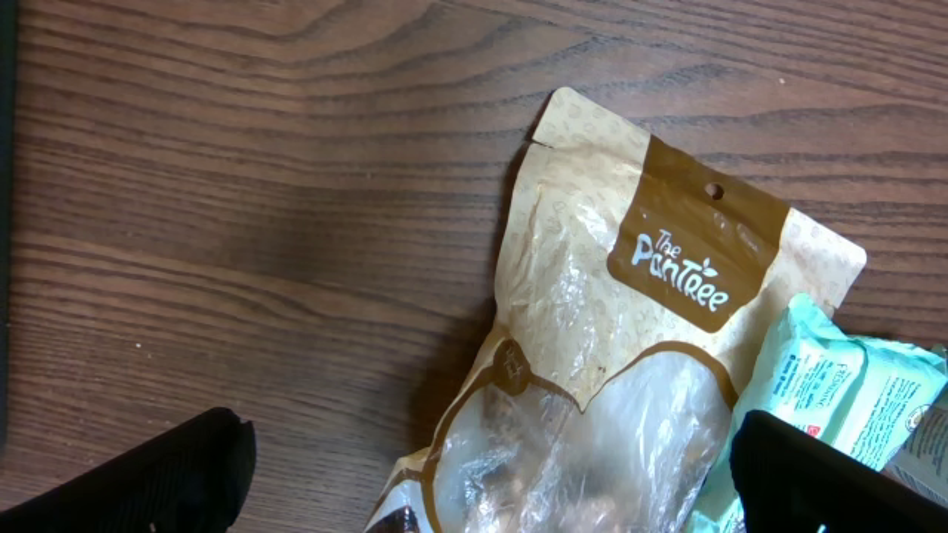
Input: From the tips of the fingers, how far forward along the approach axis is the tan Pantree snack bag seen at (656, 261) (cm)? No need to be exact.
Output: 9 centimeters
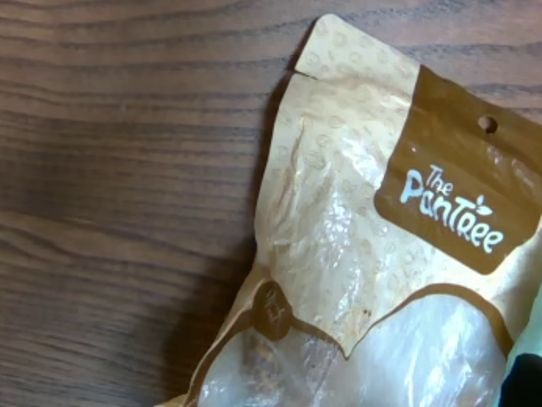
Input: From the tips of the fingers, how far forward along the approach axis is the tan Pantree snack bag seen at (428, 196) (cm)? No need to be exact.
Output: 9 centimeters
